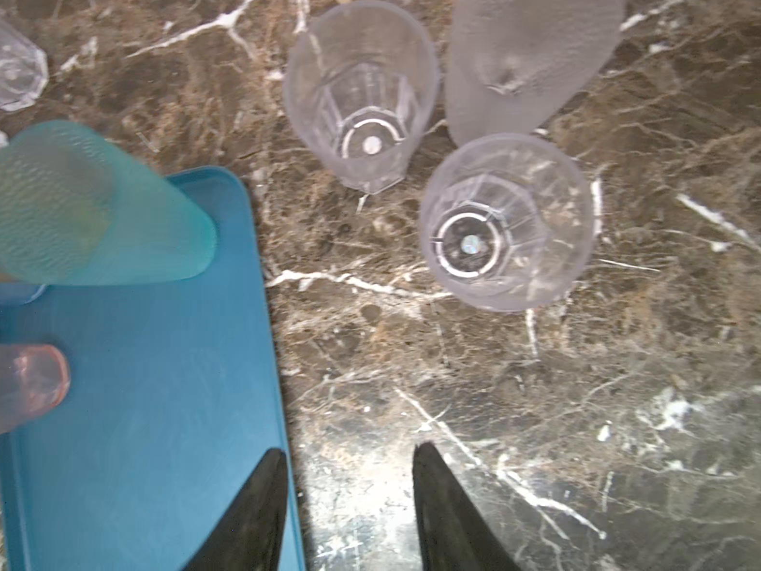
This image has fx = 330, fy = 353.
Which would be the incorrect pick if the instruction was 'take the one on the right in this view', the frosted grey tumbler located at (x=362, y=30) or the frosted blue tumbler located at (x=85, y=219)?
the frosted blue tumbler
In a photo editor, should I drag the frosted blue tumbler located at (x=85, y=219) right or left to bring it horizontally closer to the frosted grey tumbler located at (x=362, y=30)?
right
